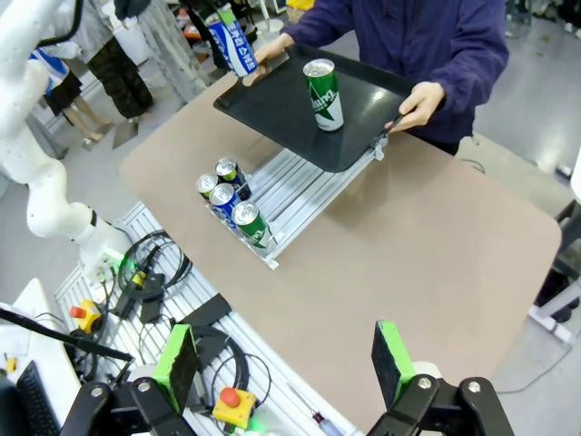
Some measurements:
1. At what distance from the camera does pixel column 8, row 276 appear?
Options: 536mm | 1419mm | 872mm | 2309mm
2309mm
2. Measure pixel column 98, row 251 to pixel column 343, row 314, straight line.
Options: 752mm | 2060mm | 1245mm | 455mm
752mm
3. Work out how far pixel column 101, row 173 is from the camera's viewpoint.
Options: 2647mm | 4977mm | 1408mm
2647mm
